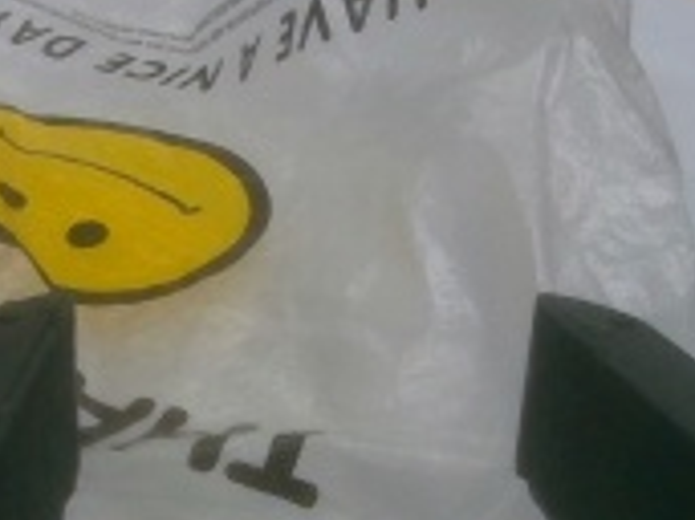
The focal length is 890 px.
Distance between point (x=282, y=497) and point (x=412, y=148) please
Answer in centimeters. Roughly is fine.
13 centimeters
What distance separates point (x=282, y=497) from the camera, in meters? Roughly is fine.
0.21 meters
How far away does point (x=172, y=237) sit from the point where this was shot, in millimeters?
252 millimeters
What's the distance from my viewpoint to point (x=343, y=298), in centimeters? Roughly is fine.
25 centimeters
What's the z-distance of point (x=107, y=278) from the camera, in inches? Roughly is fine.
9 inches
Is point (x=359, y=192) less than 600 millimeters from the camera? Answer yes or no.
yes
